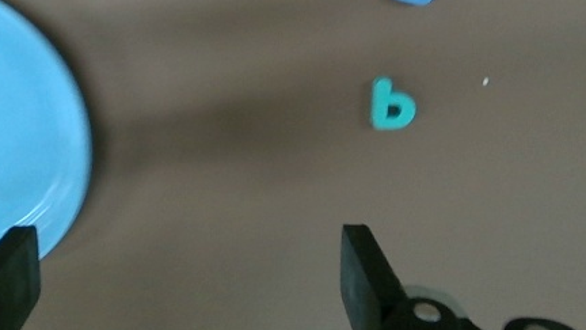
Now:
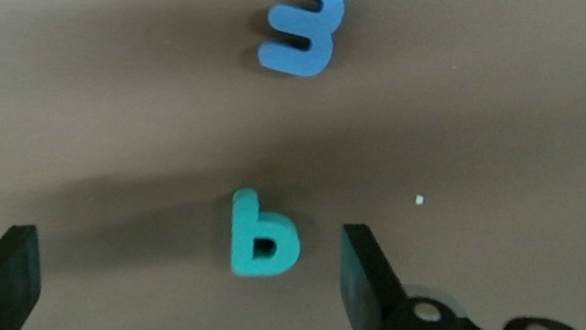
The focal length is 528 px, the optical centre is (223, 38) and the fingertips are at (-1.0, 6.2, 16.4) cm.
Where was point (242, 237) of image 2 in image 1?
[379, 105]
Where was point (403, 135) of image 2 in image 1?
[477, 41]
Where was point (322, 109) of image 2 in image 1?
[429, 25]
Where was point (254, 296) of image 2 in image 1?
[388, 141]
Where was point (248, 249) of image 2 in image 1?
[383, 112]
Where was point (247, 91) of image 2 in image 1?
[384, 15]
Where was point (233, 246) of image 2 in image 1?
[373, 112]
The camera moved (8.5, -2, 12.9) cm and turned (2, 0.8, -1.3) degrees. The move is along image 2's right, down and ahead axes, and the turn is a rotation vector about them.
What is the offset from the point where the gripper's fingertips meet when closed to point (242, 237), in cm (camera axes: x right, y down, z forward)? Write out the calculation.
Same point in image 1: (379, 105)
Lens distortion: small
With the camera's turn undone = (379, 105) rotated by (-2, -0.8, 1.3) degrees = (370, 127)
Disparity in x = 370 − 242 = 128 px
Pixels from centre = 370 − 223 = 147 px
Depth = (focal length × move right − pixels from centre × move ahead) / disparity = (528 × 8.5 − 147 × 12.9) / 128 = (4488 − 1896.3) / 128 = 2591.7 / 128 = 20.2 cm
Right of the camera = (x − centre x) × depth / focal length = (242 − 223) × 20.2 / 528 = 0.7 cm
Down from the camera = (y − centre y) × depth / focal length = (237 − 38) × 20.2 / 528 = 7.6 cm
From the fingertips = (right, down, depth) − fingertips = (0.7, 7.6, 20.2) − (-1.0, 6.2, 16.4) = (1.7, 1.4, 3.8) cm
Is that point where the fingertips would close? no
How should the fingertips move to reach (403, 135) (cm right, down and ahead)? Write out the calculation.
Same point in image 1: (477, 41)
Lens distortion: small
With the camera's turn undone = (477, 41) rotated by (-2, -0.8, 1.3) degrees = (468, 65)
Disparity in y = 65 − 135 = -70 px
Pixels from centre = 65 − 38 = 27 px
Depth = (focal length × move down − pixels from centre × move ahead) / disparity = (528 × (-2) − 27 × 12.9) / (-70) = (-1056 − 348.3) / (-70) = -1404.3 / (-70) = 20.1 cm
Right of the camera = (x − centre x) × depth / focal length = (403 − 223) × 20.1 / 528 = 6.9 cm
Down from the camera = (y − centre y) × depth / focal length = (135 − 38) × 20.1 / 528 = 3.7 cm
From the fingertips = (right, down, depth) − fingertips = (6.9, 3.7, 20.1) − (-1.0, 6.2, 16.4) = (7.9, -2.5, 3.7) cm
Is that point where the fingertips would close? no
